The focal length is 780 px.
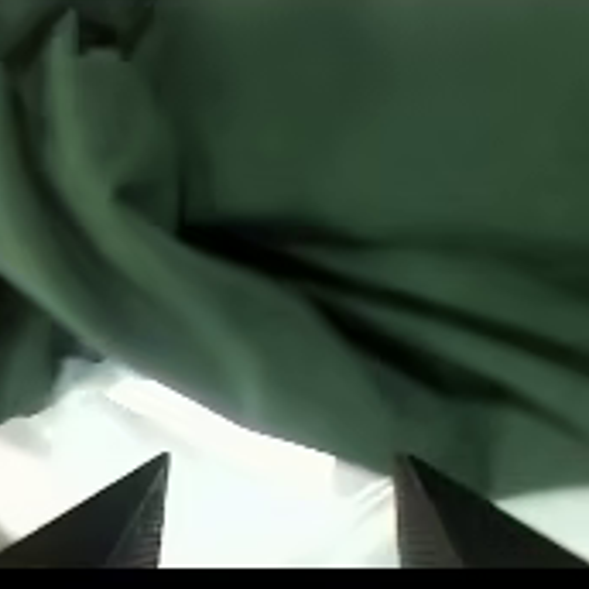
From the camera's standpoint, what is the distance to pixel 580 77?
0.188 meters

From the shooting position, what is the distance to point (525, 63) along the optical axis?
19.5 centimetres

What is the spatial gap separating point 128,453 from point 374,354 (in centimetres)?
13.5

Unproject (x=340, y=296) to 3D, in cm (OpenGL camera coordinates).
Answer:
(1.4, -0.1, -23.1)

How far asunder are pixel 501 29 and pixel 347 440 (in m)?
0.117

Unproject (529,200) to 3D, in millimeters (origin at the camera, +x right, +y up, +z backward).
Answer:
(59, 24, -201)

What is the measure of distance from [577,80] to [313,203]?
3.12 inches

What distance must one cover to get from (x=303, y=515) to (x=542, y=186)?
0.449 ft

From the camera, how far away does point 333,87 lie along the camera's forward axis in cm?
22.5

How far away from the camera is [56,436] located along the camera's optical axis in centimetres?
34.4

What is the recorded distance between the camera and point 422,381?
0.736 ft

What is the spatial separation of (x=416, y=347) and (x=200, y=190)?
8.2 centimetres

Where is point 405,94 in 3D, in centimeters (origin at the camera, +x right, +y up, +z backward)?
(3.0, 5.4, -21.4)

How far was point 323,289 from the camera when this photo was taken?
0.233 m

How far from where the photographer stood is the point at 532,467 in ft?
0.699

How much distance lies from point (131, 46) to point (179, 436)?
14.1cm

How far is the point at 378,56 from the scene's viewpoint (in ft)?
0.710

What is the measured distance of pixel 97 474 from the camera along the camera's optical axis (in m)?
0.333
